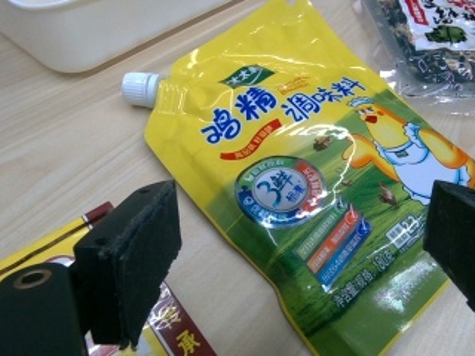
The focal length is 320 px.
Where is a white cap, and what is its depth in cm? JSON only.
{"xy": [140, 83], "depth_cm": 19.0}
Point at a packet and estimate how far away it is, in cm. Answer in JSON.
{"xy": [306, 159], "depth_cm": 16.3}
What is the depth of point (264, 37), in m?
0.226
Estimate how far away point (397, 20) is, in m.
0.268
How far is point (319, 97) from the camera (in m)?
0.190
